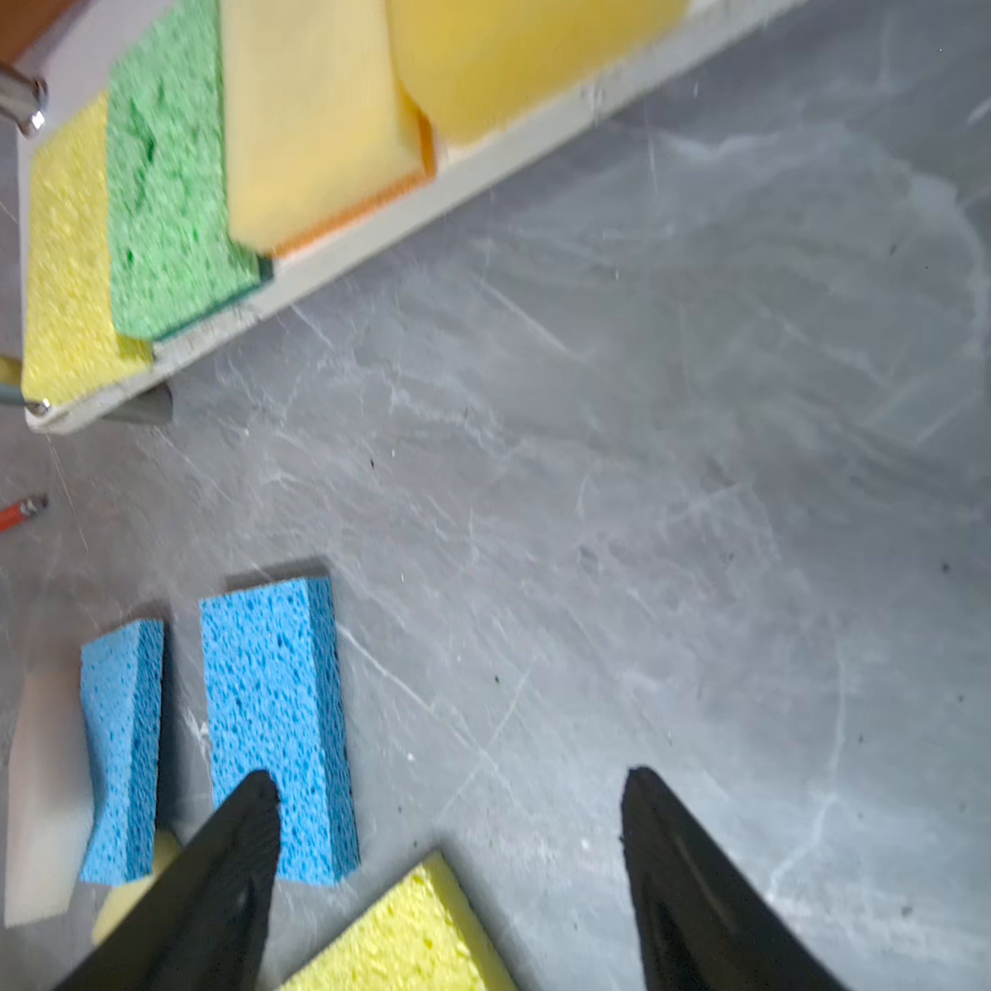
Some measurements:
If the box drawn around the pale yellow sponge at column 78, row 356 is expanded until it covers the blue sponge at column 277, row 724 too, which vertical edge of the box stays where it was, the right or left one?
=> left
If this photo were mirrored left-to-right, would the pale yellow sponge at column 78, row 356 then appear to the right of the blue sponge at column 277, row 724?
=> yes
